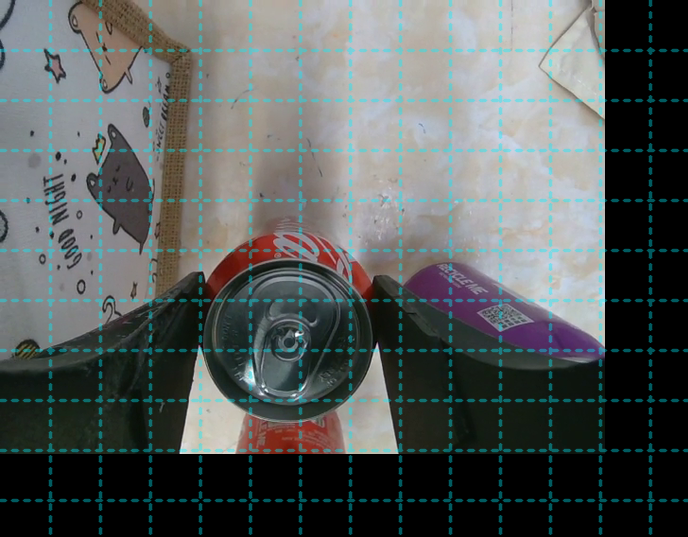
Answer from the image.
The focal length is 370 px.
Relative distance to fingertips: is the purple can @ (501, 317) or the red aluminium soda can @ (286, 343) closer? red aluminium soda can
